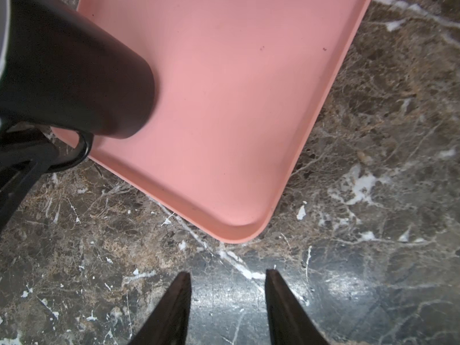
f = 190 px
With the pink tray near column 244, row 60 as reference, camera depth of the black mug near column 41, row 68: closer.
direction to move the pink tray near column 244, row 60 to reach the black mug near column 41, row 68, left or right: left
best vertical move in the frame to get away from the black mug near column 41, row 68: down
